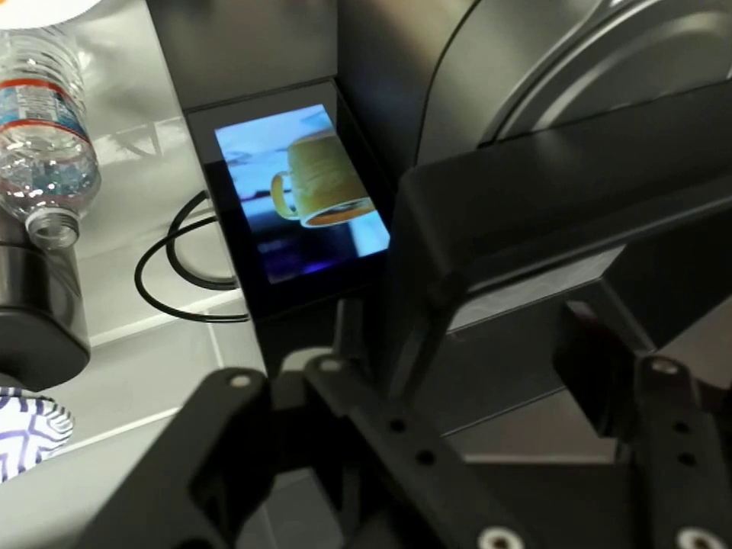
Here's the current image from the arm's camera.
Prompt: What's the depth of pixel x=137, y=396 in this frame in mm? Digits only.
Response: 606

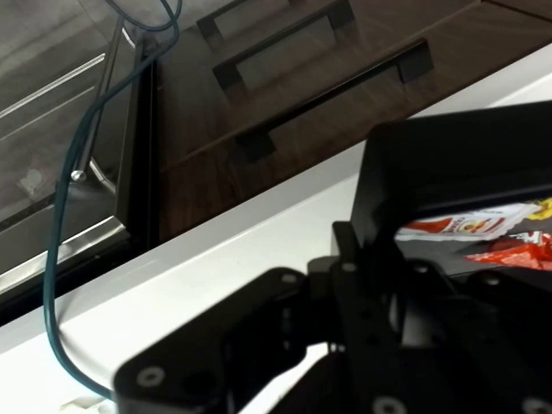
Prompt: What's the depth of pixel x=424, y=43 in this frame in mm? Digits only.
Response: 426

